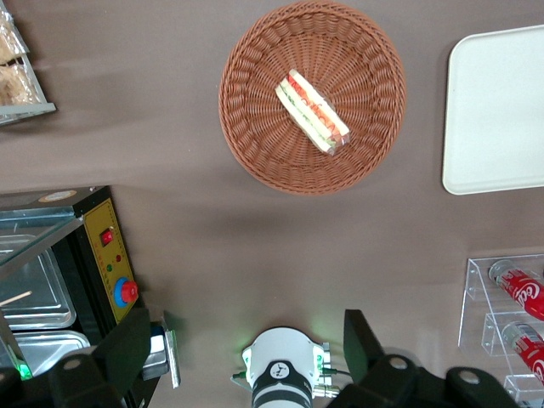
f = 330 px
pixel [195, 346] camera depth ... 78.2 cm
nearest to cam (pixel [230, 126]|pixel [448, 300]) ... Pixel [230, 126]
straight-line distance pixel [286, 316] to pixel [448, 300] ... 35.1 cm
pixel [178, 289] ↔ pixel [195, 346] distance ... 16.3 cm
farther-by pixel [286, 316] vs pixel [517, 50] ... 21.4 cm
